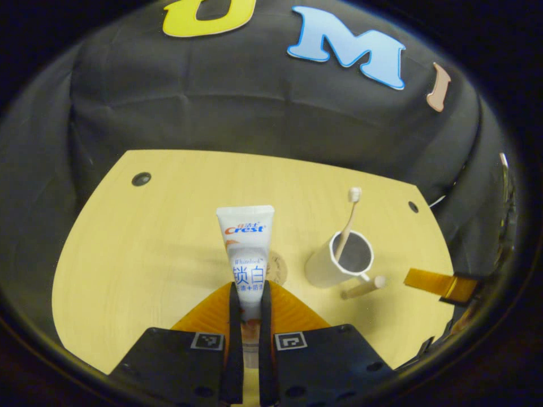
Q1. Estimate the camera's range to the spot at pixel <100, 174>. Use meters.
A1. 0.646m

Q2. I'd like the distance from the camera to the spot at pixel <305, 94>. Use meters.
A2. 0.473m

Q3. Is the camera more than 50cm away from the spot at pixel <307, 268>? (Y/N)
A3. N

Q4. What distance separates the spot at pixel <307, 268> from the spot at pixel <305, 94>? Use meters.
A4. 0.559m

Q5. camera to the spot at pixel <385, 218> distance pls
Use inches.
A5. 17.3in

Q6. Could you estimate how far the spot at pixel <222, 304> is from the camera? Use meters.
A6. 0.101m

